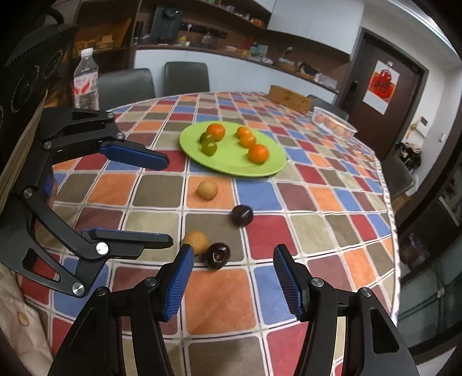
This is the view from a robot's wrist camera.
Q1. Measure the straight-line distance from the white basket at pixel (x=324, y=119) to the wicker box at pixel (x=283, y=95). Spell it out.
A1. thirty centimetres

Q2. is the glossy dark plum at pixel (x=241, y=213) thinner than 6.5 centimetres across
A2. yes

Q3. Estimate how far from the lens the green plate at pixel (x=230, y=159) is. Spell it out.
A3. thirty-two centimetres

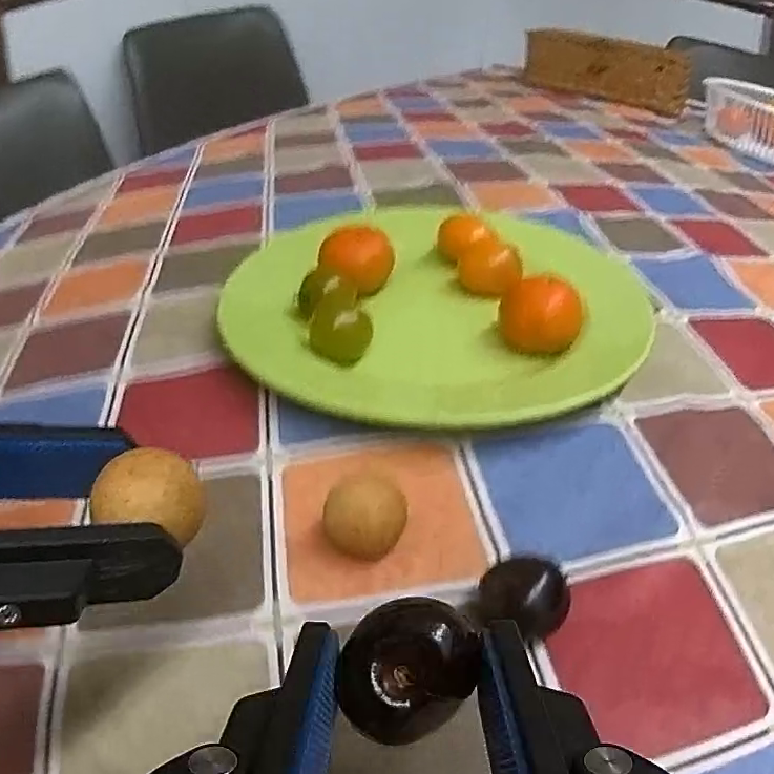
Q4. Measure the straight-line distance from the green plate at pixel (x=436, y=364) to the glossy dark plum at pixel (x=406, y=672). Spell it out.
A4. twenty centimetres

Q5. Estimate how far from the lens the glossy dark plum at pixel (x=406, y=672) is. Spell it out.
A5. eleven centimetres

